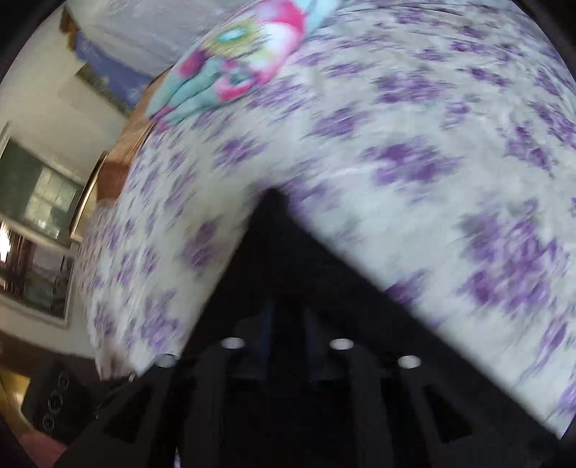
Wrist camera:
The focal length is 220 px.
Input: So how far away from us is the pants located at x=288, y=259 in this picture? Answer in centimeters. Number only.
Output: 13.3
Input: Estimate depth: the spot at x=271, y=107. Answer in centimeters. Number only.
Output: 20.9
Input: Who's closer to the camera, the spot at x=410, y=208 or the spot at x=242, y=110?
Output: spot at x=410, y=208
Input: Range to the spot at x=306, y=148? Answer in centimeters. Number only.
Output: 16.6
Input: Please tell me the depth of the spot at x=280, y=212 as seen from the camera. Answer in centimeters. Number only.
Output: 14.7
Input: What's the camera depth reading for the spot at x=142, y=123? Answer in centimeters. Number only.
Output: 47.2
Input: So is the spot at x=364, y=208 further from the camera than 20 centimetres, would you say? Answer yes or no.
Output: No
